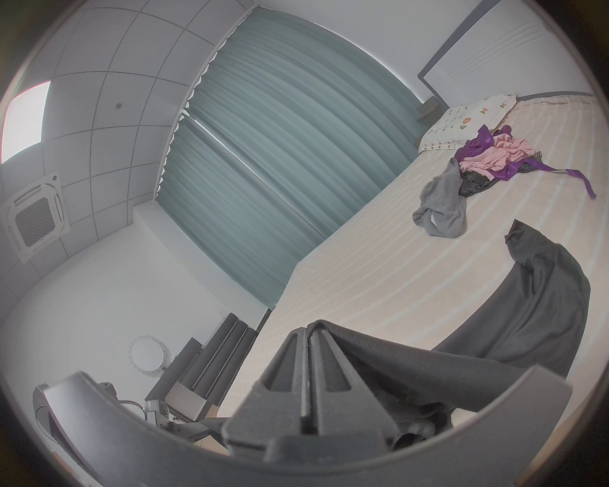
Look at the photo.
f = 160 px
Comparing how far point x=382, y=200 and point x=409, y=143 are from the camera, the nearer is point x=382, y=200.
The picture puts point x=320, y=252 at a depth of 1.32m.
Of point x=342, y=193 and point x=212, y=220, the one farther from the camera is point x=212, y=220.
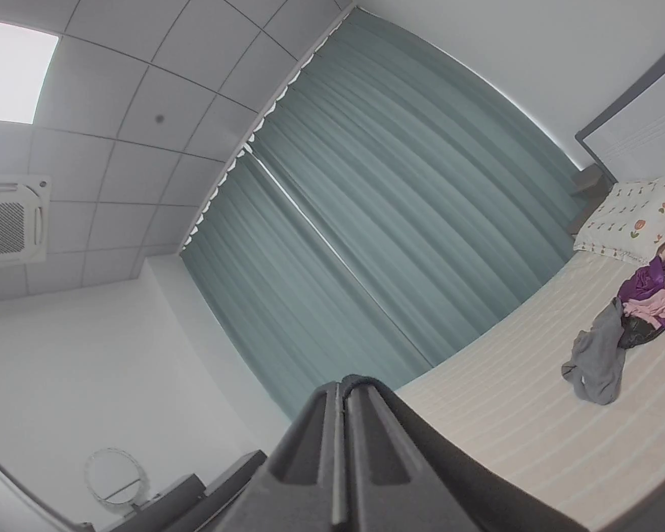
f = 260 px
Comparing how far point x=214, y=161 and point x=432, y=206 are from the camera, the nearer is point x=432, y=206.
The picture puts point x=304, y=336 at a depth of 2.34m.
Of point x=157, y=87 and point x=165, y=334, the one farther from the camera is point x=165, y=334.
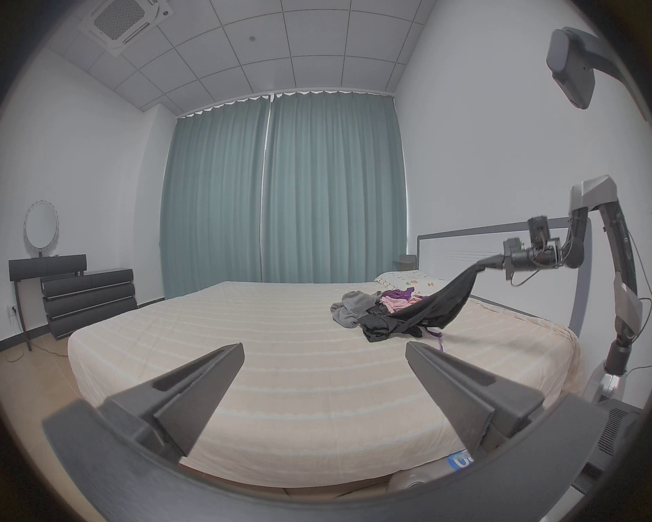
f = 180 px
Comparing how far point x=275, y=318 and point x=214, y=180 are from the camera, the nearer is point x=275, y=318.
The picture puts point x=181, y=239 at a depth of 1.95m.
